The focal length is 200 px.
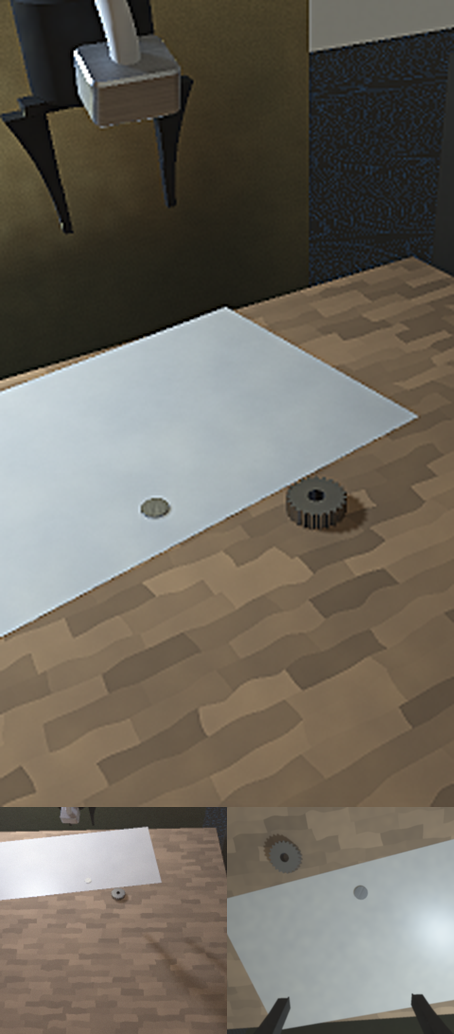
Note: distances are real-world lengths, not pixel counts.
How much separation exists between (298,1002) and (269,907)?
197 mm

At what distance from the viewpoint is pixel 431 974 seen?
1.160 ft

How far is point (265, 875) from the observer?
0.321 m

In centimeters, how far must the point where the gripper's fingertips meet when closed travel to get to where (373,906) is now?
23.3

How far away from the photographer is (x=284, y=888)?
12.79 inches

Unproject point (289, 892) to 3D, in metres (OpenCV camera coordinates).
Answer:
(-0.081, -0.045, 0.327)

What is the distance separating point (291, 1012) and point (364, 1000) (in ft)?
0.499

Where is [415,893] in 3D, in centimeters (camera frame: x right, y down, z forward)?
(11.8, -4.3, 30.7)

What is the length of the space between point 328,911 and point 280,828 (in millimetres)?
141

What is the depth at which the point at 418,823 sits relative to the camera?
0.273 meters

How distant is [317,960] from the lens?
0.366 meters

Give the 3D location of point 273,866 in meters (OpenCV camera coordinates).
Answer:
(-0.104, -0.083, 0.315)

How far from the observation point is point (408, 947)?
33.9cm

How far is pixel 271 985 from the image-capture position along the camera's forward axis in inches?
15.56

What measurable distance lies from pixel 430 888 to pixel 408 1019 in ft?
1.812

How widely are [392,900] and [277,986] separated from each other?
0.894 feet

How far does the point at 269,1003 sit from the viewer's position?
0.411m

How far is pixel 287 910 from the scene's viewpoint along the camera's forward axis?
1.109 feet

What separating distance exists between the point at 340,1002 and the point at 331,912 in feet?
0.611
